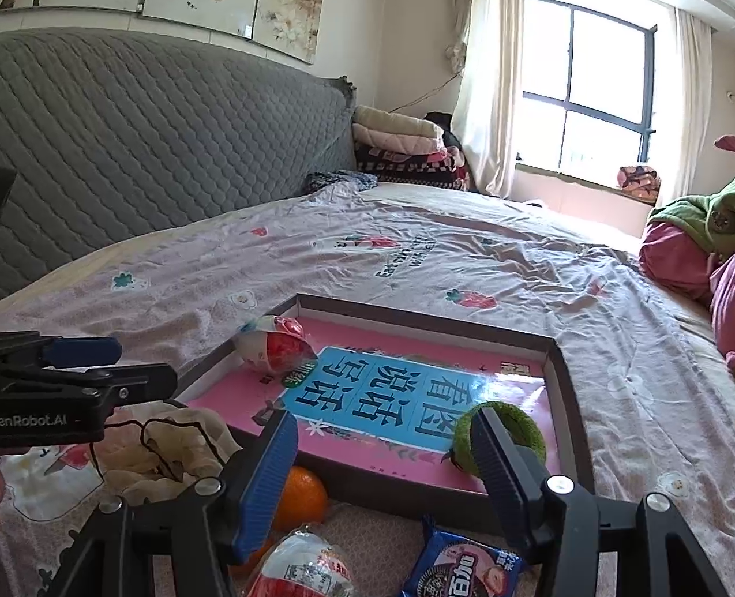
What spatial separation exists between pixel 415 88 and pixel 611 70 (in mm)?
2102

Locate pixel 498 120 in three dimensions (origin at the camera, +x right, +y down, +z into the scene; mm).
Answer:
(964, -1368, 2320)

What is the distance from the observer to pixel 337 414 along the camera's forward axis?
0.875 feet

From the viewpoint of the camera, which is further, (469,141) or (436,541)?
(469,141)

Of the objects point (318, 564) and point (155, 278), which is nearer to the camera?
point (318, 564)

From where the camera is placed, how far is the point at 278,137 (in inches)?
48.04

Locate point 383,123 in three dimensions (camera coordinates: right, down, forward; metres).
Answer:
(0.082, -1.001, 1.843)

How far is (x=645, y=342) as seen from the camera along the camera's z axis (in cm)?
39.7

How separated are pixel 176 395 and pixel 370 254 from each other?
438 mm

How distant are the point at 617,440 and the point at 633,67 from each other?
13.114ft

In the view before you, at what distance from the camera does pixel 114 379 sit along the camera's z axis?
0.416 feet

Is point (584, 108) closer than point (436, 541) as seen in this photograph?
No

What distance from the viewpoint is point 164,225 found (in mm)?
790

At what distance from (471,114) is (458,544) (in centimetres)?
279.6

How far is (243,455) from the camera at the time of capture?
86 millimetres

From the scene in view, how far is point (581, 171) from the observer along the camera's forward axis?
8.946 ft

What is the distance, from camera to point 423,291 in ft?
1.713

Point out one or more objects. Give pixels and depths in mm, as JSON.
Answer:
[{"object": "bedsheet", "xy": [448, 267], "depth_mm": 612}, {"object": "orange fruit", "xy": [301, 498], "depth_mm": 168}, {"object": "blue cookie packet", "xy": [462, 584], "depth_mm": 123}]
